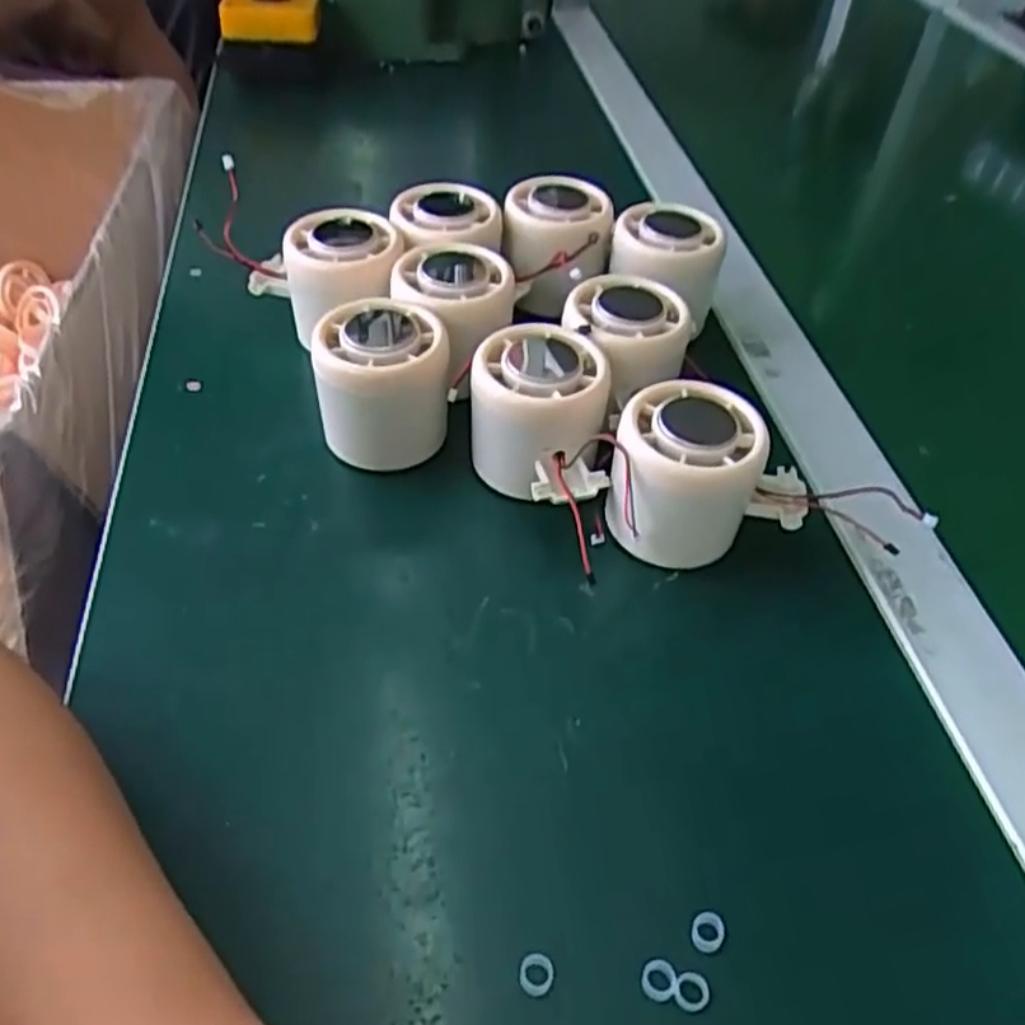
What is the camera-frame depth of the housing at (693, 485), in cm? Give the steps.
Edges: (605, 507), (806, 507)
Physical size across the line of sight ≈ 7.9 cm
Size in pixels = 806 - 605 = 201 px
Focal length ≈ 860 px
Distance = focal length · physical size / size in pixels = 860 · 7.9 / 201 = 33.8 cm
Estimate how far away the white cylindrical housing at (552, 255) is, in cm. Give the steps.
Edges: (557, 175), (557, 319)
Physical size across the line of sight ≈ 7.3 cm
Size in pixels = 319 - 175 = 144 px
Distance = focal length · physical size / size in pixels = 860 · 7.3 / 144 = 43.6 cm
